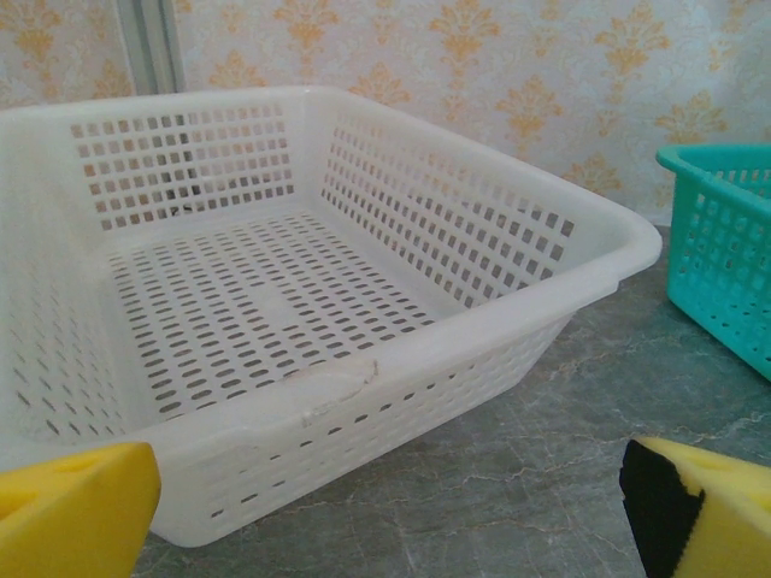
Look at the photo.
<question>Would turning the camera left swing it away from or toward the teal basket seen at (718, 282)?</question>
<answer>away from</answer>
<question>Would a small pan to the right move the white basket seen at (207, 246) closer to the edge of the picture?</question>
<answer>yes</answer>
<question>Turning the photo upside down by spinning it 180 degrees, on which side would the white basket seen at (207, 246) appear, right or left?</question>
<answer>right</answer>
